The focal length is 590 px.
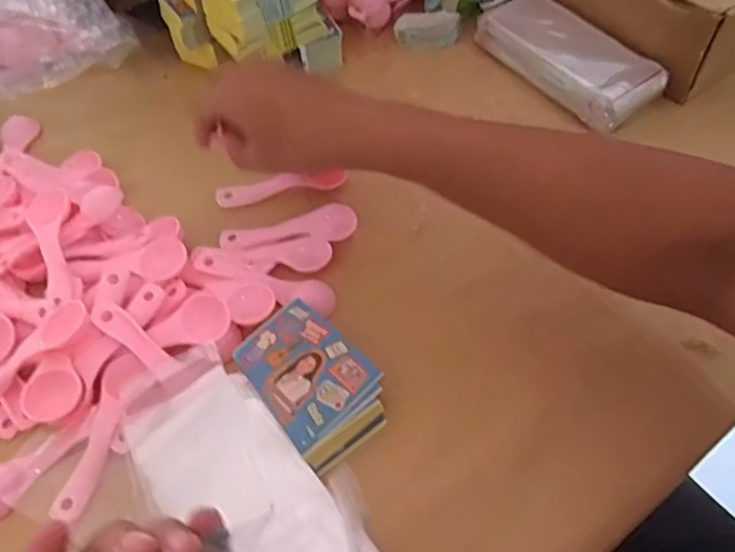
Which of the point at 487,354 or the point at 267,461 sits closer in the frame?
the point at 267,461

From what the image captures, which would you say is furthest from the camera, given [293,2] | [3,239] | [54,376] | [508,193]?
[293,2]

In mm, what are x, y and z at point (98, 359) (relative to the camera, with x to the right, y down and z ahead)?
(-188, 59, 437)

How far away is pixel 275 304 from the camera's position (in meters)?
0.460

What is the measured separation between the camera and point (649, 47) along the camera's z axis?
21.46 inches

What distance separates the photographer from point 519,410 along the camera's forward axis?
431mm

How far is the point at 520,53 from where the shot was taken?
1.904 feet

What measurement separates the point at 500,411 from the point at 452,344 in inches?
2.39

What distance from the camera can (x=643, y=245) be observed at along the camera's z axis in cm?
33.1

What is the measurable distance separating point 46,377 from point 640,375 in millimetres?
416

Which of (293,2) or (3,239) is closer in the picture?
(3,239)

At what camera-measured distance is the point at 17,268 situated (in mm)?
498

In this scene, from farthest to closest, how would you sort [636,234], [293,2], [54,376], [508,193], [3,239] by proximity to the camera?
[293,2]
[3,239]
[54,376]
[508,193]
[636,234]

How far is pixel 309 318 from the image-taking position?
436 mm

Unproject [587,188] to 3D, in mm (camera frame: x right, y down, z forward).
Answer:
(132, -52, 339)

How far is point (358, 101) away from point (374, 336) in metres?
0.178

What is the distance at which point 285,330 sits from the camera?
43.4cm

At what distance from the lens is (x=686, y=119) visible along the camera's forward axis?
22.24 inches

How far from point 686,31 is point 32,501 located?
62.6cm

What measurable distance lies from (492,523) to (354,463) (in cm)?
10.1

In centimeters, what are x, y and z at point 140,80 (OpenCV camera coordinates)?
(-24.0, -20.9, 64.6)

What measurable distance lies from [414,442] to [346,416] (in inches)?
2.22

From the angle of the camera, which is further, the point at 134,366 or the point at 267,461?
the point at 134,366
